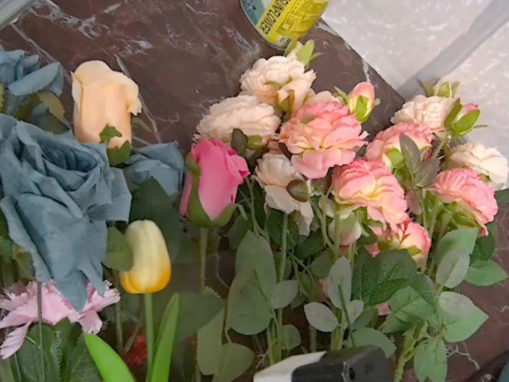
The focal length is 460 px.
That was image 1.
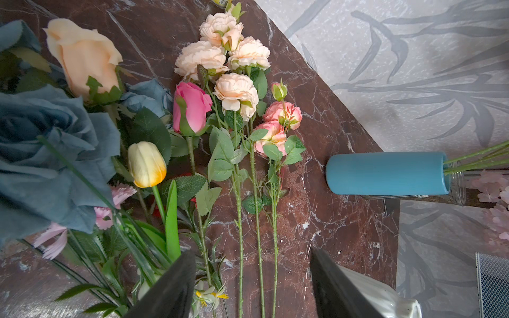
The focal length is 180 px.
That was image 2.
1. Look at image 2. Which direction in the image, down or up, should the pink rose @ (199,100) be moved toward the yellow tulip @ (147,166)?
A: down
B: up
A
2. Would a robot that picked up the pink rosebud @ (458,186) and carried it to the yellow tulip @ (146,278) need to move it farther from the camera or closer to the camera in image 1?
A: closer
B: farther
A
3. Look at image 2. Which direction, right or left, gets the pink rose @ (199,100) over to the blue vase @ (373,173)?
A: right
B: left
A
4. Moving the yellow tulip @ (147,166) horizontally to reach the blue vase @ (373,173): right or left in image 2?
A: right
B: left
A
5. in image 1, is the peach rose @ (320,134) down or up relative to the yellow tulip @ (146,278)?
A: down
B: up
B
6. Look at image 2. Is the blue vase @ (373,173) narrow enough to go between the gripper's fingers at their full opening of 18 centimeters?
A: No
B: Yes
B
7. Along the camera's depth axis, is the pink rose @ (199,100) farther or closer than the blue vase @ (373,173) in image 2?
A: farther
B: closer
B
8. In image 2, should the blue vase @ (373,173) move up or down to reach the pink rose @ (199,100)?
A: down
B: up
B
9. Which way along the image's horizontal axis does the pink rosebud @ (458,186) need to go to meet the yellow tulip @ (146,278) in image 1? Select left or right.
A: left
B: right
A
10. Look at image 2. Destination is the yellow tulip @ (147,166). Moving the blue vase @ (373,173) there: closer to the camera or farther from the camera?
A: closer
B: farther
A
